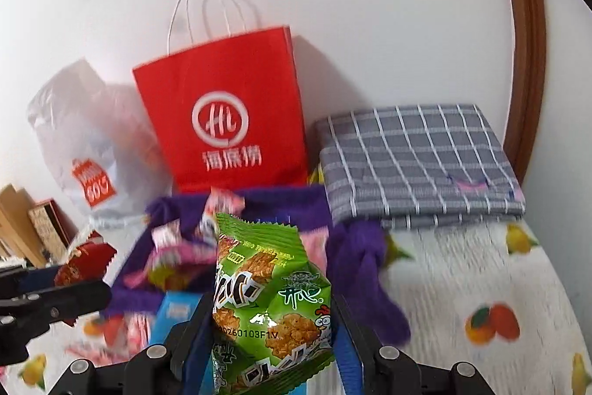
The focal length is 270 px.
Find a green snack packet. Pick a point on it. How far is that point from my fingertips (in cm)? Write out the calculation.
Where the fingertips would meet: at (275, 306), depth: about 12.9 cm
Green snack packet: at (267, 310), depth: about 9.4 cm
Forward = object depth - fingertip depth = 9.4 - 12.9 = -3.5 cm
Right of the fingertips: about -0.3 cm
Down from the fingertips: about -0.8 cm
Distance = sqrt(forward^2 + right^2 + down^2) = sqrt((-3.5)^2 + (-0.3)^2 + (-0.8)^2) = 3.6 cm
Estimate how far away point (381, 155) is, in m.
0.389
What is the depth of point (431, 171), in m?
0.356
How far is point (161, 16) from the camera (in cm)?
33.4
